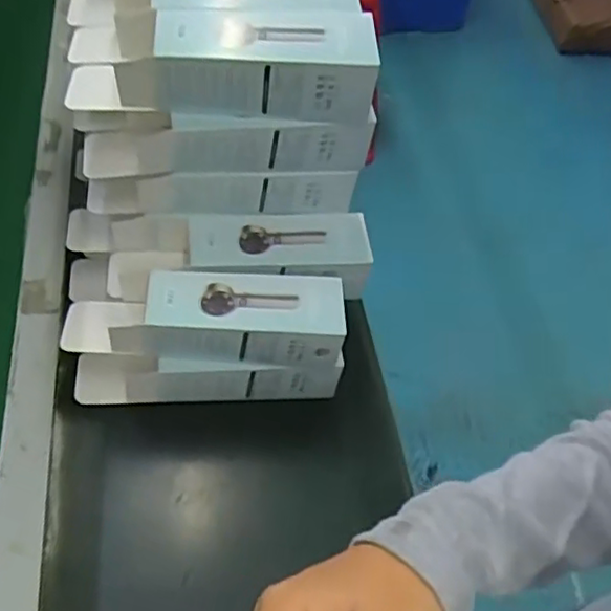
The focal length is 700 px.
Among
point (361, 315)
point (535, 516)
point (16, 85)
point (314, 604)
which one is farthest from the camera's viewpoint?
point (16, 85)

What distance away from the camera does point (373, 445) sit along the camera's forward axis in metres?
0.678

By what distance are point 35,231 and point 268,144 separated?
0.311m

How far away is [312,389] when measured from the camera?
2.129ft

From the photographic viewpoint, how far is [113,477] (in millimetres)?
603

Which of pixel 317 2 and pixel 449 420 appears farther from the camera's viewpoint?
pixel 449 420

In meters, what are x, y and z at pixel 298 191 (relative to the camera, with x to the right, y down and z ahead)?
(-0.007, -0.102, 0.625)

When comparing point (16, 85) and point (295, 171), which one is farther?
point (16, 85)

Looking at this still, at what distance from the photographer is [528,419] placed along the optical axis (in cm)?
155.9

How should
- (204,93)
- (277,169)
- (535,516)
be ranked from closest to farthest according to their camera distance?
(535,516) → (204,93) → (277,169)

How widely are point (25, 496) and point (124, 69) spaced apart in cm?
34.4

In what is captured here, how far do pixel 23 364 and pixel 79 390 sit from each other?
0.068 meters

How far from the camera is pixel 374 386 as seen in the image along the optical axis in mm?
677

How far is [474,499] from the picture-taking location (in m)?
0.311

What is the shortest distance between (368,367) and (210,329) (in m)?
0.180

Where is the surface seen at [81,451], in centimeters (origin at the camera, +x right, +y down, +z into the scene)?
(-18.9, 12.3, 59.3)

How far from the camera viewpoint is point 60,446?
0.592 metres

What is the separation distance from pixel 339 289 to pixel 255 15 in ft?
0.742

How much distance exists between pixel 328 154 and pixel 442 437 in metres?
1.033

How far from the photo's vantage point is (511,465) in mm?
338

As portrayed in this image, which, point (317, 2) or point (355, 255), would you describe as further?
point (355, 255)

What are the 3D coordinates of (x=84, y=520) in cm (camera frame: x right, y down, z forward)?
(-18.0, 17.5, 57.3)

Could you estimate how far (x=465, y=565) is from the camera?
0.291 metres
